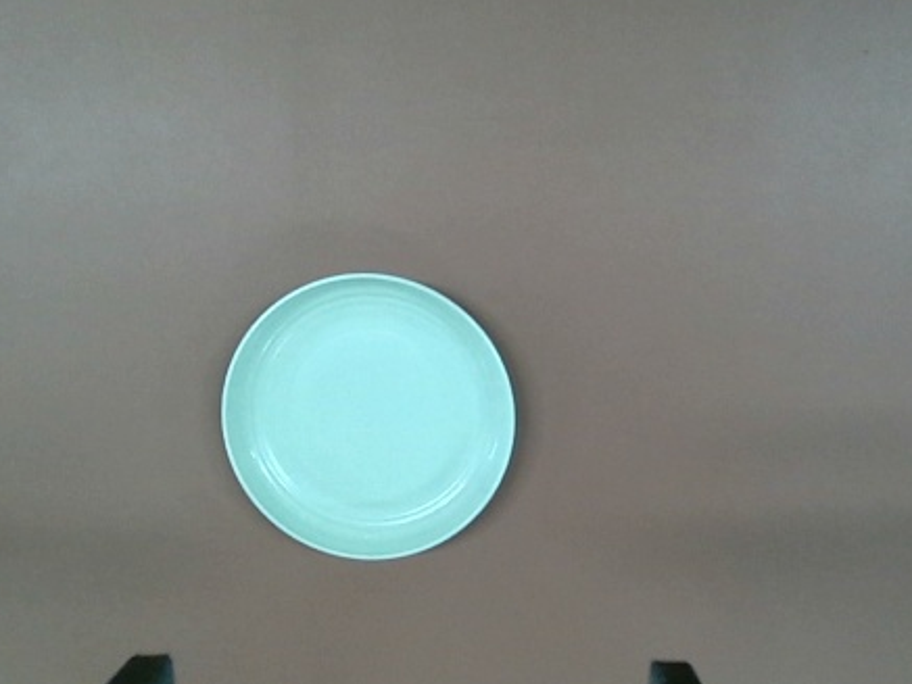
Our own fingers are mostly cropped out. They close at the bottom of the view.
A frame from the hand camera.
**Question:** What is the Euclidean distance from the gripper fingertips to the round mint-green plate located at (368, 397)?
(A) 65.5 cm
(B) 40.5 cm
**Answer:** B

